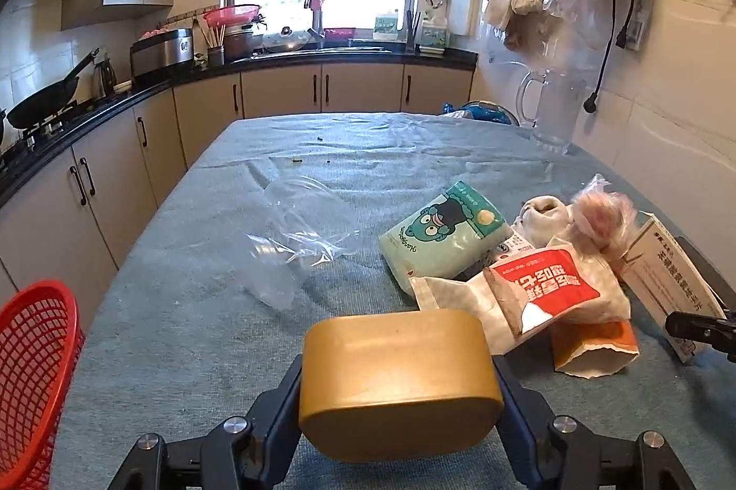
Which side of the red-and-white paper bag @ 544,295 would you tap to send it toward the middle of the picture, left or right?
right
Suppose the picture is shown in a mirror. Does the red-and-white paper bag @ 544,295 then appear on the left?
yes
